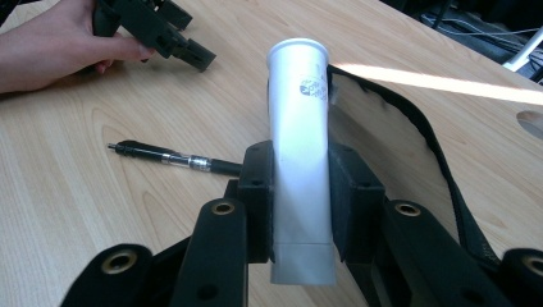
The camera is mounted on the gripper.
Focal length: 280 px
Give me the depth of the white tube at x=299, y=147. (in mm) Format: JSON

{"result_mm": 101}

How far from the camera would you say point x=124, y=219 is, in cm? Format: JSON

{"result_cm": 21}

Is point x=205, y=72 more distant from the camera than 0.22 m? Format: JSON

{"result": true}

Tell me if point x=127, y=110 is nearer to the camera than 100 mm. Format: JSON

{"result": false}

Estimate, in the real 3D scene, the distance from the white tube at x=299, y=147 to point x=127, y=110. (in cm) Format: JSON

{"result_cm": 24}

